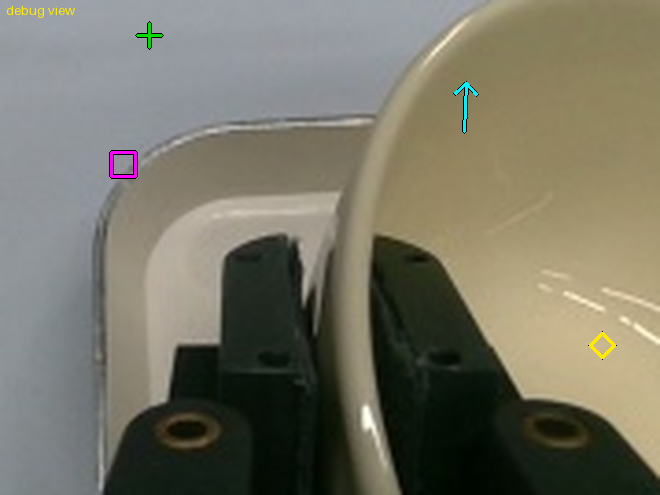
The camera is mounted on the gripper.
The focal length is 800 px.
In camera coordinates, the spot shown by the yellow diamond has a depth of 6.1 in.
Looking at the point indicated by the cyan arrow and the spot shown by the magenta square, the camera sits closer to the point indicated by the cyan arrow.
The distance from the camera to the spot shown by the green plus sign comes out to 8.1 in.
